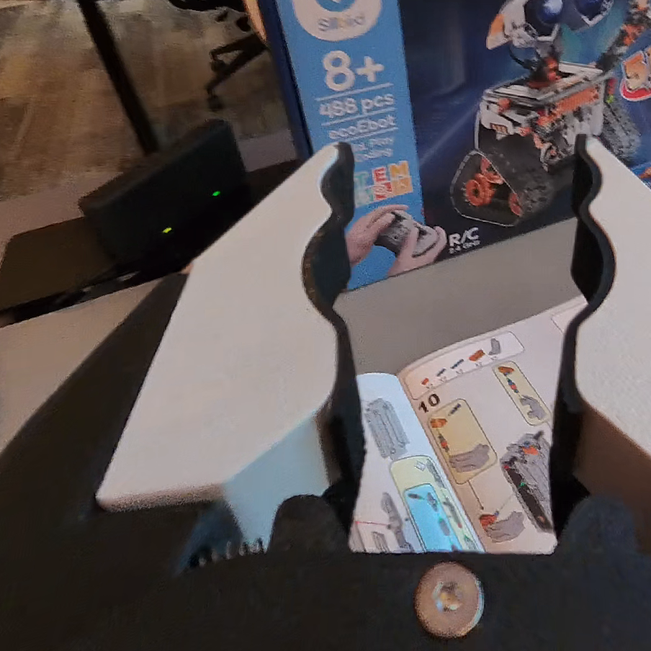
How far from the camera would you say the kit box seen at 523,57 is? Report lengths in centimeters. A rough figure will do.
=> 29 cm.
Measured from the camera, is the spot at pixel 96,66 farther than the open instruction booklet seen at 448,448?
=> Yes.
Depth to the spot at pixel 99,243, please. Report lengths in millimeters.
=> 498 mm.
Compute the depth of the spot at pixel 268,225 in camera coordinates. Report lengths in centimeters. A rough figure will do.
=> 11 cm.
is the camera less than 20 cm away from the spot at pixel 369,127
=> No.
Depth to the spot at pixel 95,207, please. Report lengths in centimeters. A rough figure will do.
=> 43 cm.
